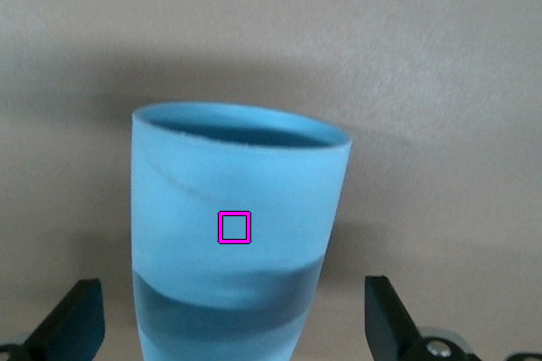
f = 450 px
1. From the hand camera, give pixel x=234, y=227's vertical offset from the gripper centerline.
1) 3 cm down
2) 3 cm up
2
